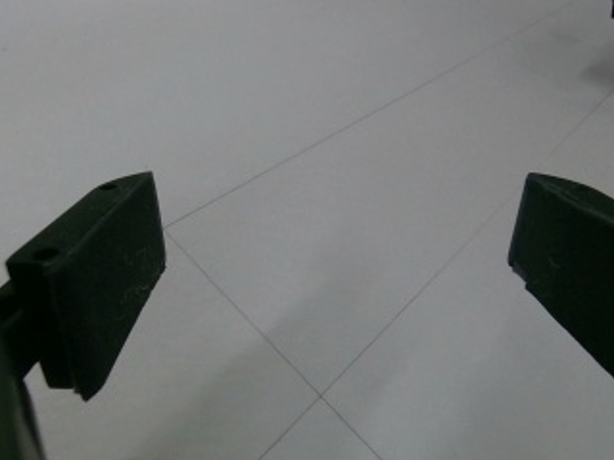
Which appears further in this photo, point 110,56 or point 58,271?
point 110,56

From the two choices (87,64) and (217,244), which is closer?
(217,244)

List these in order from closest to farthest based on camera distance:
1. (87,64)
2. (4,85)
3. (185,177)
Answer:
(185,177)
(4,85)
(87,64)

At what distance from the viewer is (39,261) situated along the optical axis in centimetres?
6.3

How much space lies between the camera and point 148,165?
0.642ft

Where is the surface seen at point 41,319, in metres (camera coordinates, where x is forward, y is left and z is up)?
(0.065, 0.042, -0.014)

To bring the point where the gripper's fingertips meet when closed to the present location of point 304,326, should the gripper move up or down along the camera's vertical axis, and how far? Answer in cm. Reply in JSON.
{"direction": "down", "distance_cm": 4.1}

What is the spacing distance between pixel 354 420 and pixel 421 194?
11.9 cm

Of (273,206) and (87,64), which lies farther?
(87,64)

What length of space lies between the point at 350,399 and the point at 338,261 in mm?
57

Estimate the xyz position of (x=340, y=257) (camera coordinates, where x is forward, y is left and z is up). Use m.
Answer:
(0.180, -0.015, -0.012)

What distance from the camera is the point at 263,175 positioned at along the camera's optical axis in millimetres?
203

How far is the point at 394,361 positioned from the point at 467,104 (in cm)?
19.5

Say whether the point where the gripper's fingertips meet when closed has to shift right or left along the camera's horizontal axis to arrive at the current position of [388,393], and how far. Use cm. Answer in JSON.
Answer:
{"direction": "right", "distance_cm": 2.3}

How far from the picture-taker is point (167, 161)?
0.200 metres

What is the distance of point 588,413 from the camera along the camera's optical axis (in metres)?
0.153

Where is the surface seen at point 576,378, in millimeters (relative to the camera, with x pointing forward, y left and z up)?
(162, -106, -59)

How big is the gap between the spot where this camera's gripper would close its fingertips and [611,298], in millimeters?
62

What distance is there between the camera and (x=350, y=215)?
196 mm

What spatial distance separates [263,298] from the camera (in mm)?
162

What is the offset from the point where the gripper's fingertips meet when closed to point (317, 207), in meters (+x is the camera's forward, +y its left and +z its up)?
(0.088, 0.001, 0.006)

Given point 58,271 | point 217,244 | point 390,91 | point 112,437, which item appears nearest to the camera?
point 58,271

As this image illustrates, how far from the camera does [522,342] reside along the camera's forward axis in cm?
16.8

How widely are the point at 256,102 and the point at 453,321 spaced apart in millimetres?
158

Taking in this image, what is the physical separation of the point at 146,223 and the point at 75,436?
0.256 ft

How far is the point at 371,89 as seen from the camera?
26.9 centimetres

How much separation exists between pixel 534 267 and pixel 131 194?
0.087 metres
